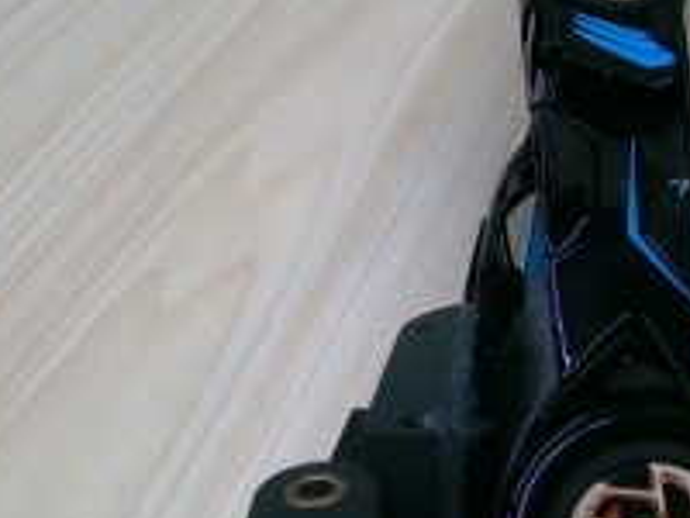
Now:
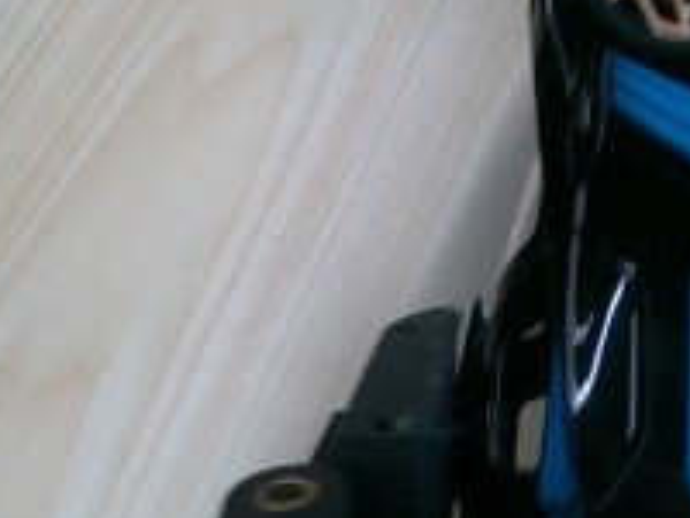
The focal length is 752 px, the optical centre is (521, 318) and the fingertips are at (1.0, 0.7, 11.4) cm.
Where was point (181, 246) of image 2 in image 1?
[123, 463]
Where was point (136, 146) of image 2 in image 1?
[94, 366]
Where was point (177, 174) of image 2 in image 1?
[129, 392]
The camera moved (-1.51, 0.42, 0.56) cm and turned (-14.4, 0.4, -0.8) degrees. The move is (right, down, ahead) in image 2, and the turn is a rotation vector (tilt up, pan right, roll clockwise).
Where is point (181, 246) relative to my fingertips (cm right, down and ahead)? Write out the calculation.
Same point in image 1: (123, 463)
Lens distortion: small
With the camera's turn undone = (123, 463) rotated by (14.4, -0.4, 0.8) degrees = (122, 267)
Shift in x = 122 - 181 = -59 px
Pixels from centre = 122 - 521 = -399 px
Depth = (focal length × move right - pixels from centre × move ahead) / shift = (752 × (-1.51) - (-399) × 0.56) / (-59) = (-1135.52 - (-223.44)) / (-59) = -912.08 / (-59) = 15.5 cm
Right of the camera = (x - centre x) × depth / focal length = (181 - 521) × 15.5 / 752 = -7.0 cm
Down from the camera = (y - centre y) × depth / focal length = (246 - 318) × 15.5 / 752 = -1.5 cm
From the fingertips = (right, down, depth) - fingertips = (-7.0, -1.5, 15.5) - (1.0, 0.7, 11.4) = (-8.0, -2.2, 4.1) cm
Between the fingers? no
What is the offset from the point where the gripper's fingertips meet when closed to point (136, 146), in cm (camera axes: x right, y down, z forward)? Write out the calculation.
Same point in image 1: (94, 366)
Lens distortion: small
With the camera's turn undone = (94, 366) rotated by (14.4, -0.4, 0.8) degrees = (80, 169)
Shift in x = 80 - 136 = -56 px
Pixels from centre = 80 - 521 = -441 px
Depth = (focal length × move right - pixels from centre × move ahead) / shift = (752 × (-1.51) - (-441) × 0.56) / (-56) = (-1135.52 - (-246.96)) / (-56) = -888.56 / (-56) = 15.9 cm
Right of the camera = (x - centre x) × depth / focal length = (136 - 521) × 15.9 / 752 = -8.1 cm
Down from the camera = (y - centre y) × depth / focal length = (146 - 318) × 15.9 / 752 = -3.6 cm
From the fingertips = (right, down, depth) - fingertips = (-8.1, -3.6, 15.9) - (1.0, 0.7, 11.4) = (-9.1, -4.3, 4.5) cm
Between the fingers? no
